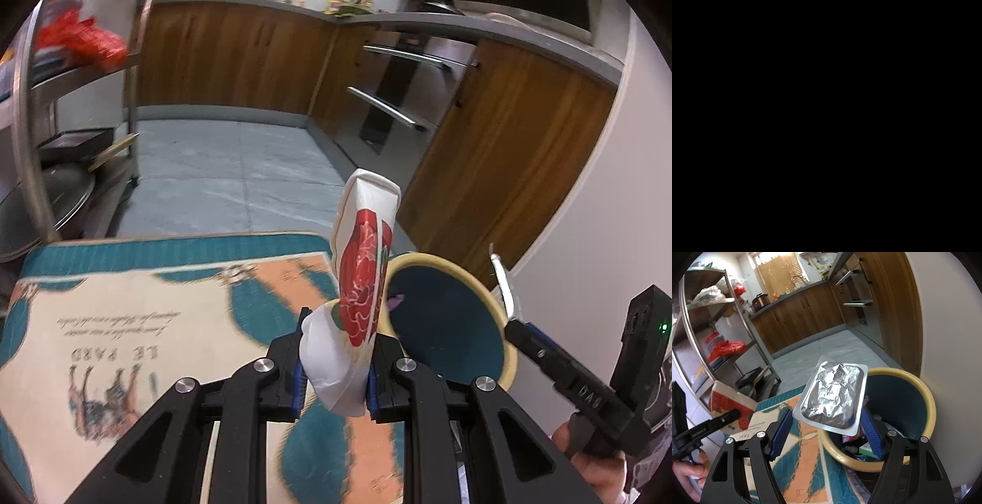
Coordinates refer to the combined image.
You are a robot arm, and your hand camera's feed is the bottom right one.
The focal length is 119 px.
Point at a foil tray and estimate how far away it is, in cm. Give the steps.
Pixel: (833, 395)
Opposite edges: (804, 388), (862, 401)
Apparent size = sqrt((862 - 804)^2 + (401 - 388)^2) = 59 px
Physical size: about 6.4 cm
Depth = focal length * physical size / apparent size = 119 * 6.4 / 59 = 12.9 cm
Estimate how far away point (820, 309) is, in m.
1.386
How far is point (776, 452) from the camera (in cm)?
6.4
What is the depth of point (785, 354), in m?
1.694
